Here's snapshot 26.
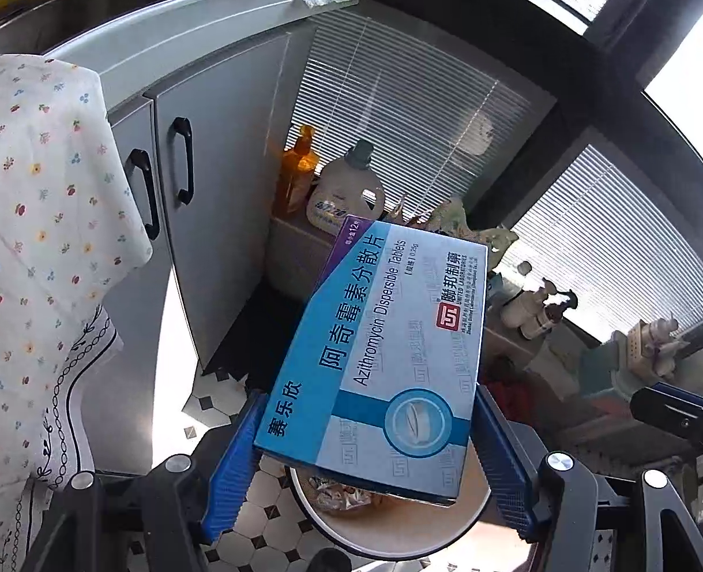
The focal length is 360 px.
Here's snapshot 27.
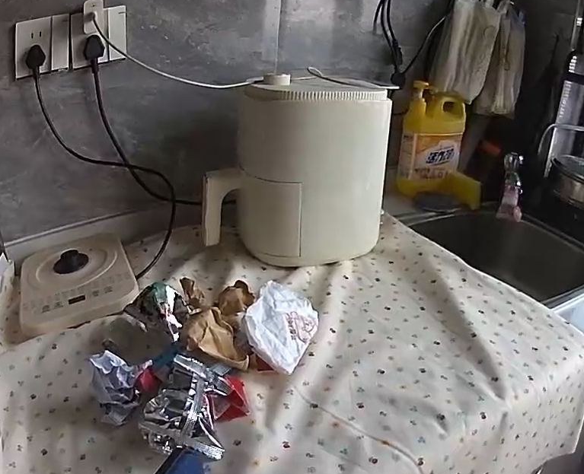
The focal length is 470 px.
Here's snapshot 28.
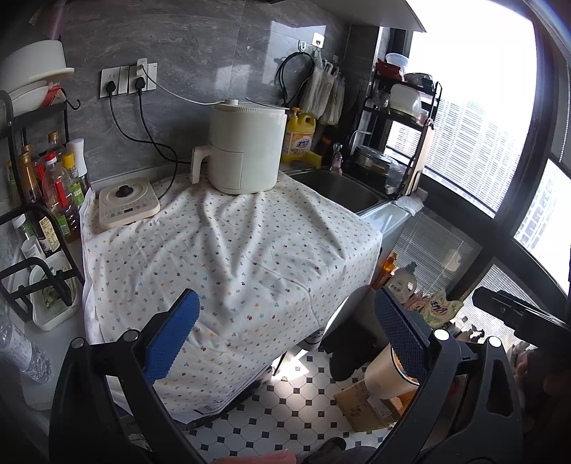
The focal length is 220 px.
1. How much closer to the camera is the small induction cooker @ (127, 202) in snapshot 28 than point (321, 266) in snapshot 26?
45.9 centimeters
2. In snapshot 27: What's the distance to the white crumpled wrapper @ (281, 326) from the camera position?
48.8 centimeters
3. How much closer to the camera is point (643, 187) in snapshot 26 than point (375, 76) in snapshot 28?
23.4 centimeters
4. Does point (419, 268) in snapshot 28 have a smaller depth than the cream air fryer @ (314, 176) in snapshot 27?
no
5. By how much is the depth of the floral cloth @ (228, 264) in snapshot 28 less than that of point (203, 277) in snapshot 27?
25.7 centimeters
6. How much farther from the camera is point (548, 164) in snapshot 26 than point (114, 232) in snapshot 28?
22.7 centimeters
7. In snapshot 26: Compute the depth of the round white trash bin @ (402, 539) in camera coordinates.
31.6 centimeters
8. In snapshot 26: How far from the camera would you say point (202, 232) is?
50.0 centimeters
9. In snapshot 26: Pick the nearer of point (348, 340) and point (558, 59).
point (348, 340)
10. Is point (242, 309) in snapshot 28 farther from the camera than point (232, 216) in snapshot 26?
no
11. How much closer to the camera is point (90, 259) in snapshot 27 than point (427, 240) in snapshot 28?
29.9 centimeters
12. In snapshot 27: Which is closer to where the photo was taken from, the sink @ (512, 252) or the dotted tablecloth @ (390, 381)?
the dotted tablecloth
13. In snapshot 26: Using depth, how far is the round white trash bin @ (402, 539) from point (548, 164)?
69.9 centimeters
